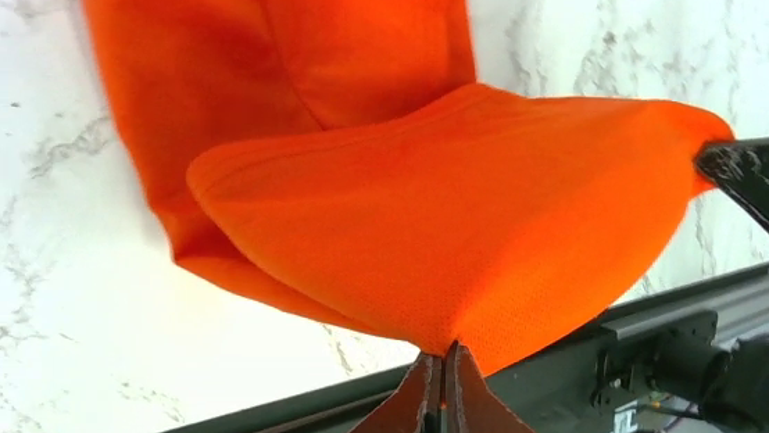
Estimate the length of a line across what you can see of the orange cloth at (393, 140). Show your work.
True span ≈ 25.5 cm
Edges: (96, 46), (674, 230)
Span in the image = √((674 − 96)² + (230 − 46)²) = 607 px
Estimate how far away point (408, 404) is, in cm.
10.1
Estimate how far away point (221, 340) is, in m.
0.303
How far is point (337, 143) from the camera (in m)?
0.243
